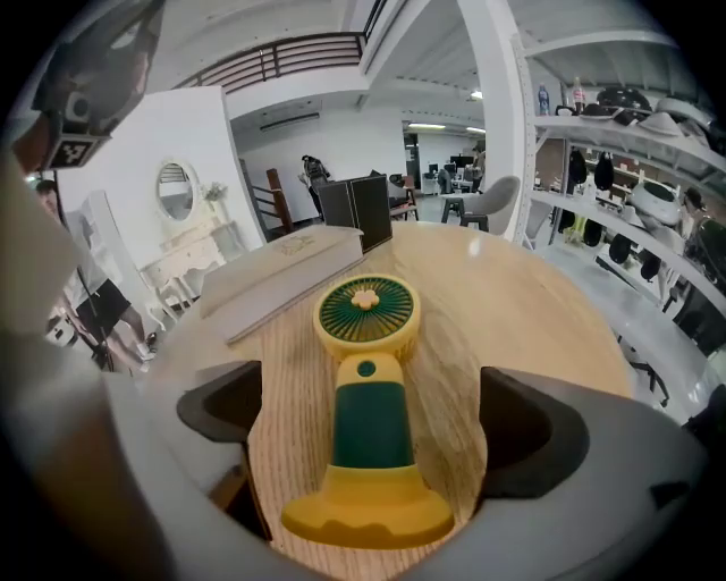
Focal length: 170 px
[request] The point at (239, 211) and the point at (432, 174): distance? Give it in centimeters. No need to be exact. Write numbers in words.
[reply] Five hundred seventy centimetres.
[request] Taking depth into account, what's the distance between the point at (346, 139) and the point at (237, 367)? Give it in centimeters. No need to be exact. Write numbers in words.
[reply] Four hundred sixty-five centimetres.
[request] What is the direct line distance between the point at (433, 194) and the point at (522, 252)? Give it in centimeters. No need to be exact. Write numbers in words.
[reply] Six hundred twenty-six centimetres.
[request] What depth does the camera see the point at (403, 149) at? Give it in centimeters. No need to be exact. Write numbers in words.
[reply] Three hundred fifty-eight centimetres.
